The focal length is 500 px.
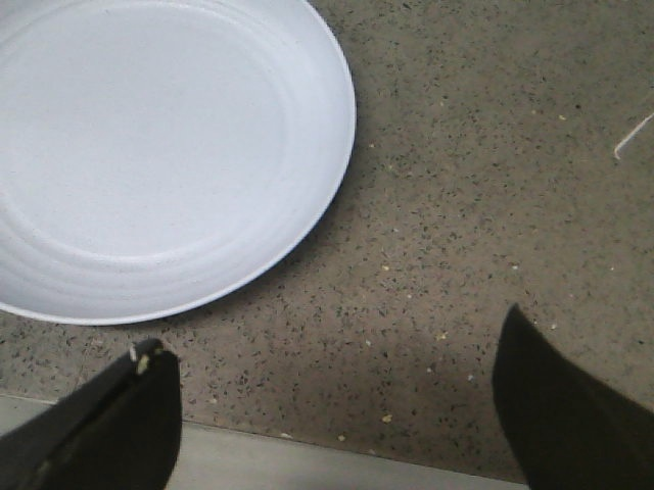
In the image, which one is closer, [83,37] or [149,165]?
[149,165]

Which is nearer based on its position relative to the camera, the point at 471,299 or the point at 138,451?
the point at 138,451

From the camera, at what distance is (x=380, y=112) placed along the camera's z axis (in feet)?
0.976

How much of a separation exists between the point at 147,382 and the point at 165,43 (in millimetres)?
253

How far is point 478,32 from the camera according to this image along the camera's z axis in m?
0.327

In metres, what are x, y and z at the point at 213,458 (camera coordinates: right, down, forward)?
(-0.048, 0.097, 0.218)

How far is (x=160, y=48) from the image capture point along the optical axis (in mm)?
298

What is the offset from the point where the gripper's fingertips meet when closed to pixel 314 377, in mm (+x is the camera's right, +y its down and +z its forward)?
(-7, 35, 119)

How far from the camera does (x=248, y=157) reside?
10.82 inches

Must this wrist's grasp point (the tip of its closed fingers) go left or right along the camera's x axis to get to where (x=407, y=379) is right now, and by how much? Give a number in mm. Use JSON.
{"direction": "right", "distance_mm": 36}

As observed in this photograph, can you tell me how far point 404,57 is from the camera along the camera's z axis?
0.314m

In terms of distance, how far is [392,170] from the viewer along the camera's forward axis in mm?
283

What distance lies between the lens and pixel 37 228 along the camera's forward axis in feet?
0.822

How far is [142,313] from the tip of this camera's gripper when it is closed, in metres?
0.124

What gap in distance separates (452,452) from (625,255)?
143mm

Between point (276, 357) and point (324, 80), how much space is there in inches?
5.94

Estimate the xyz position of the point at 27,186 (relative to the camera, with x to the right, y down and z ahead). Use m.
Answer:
(-0.151, -0.024, 0.259)

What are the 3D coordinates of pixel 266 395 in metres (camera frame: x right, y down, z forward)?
(-0.026, 0.074, 0.231)

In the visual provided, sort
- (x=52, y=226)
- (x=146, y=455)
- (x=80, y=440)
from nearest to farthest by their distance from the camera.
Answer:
(x=80, y=440) < (x=146, y=455) < (x=52, y=226)

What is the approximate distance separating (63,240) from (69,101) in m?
0.084

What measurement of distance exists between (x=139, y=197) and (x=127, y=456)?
19.0 centimetres

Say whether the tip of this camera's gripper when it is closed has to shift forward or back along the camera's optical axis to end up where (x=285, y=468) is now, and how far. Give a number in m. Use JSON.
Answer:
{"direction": "forward", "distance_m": 0.103}

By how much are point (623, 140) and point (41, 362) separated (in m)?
0.335

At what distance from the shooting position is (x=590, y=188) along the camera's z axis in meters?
0.288

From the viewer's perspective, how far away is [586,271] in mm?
267

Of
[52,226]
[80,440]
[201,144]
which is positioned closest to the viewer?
[80,440]

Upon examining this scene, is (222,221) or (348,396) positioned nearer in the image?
(348,396)
